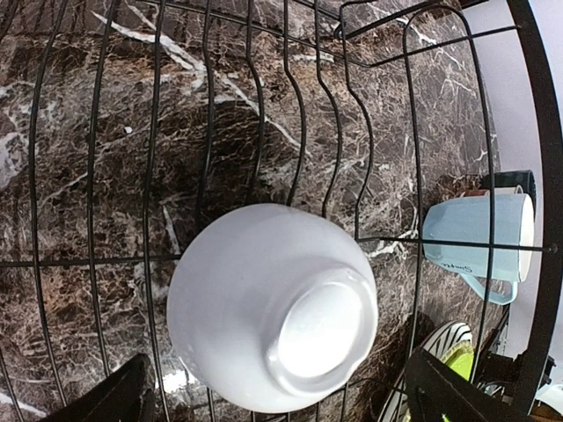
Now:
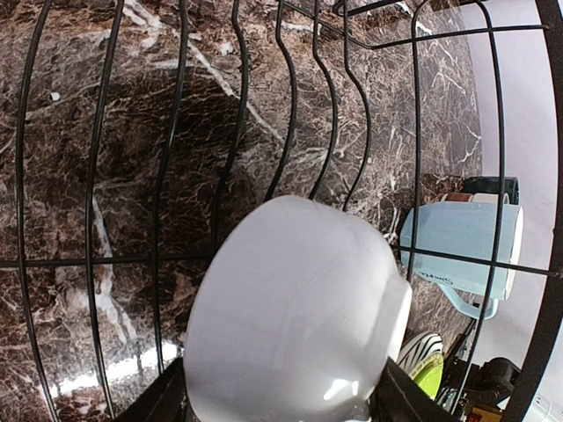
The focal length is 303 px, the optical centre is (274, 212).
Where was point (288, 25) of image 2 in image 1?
[306, 56]
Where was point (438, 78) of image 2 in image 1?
[446, 85]
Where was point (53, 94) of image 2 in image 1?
[126, 128]
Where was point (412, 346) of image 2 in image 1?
[440, 334]
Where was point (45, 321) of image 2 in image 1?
[124, 310]
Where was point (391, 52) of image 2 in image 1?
[399, 67]
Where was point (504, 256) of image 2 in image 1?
[513, 240]
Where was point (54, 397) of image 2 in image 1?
hidden
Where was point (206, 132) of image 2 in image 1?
[249, 152]
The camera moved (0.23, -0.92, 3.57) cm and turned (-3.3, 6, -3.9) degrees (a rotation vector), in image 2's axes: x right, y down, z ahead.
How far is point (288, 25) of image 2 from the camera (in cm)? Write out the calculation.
Match in image 1: (306, 56)
Lens distortion: too large to triangulate
Depth by eye: about 16.7 cm
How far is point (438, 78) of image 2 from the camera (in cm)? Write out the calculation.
Match in image 1: (446, 85)
Lens distortion: too large to triangulate
Depth by eye: about 32.2 cm
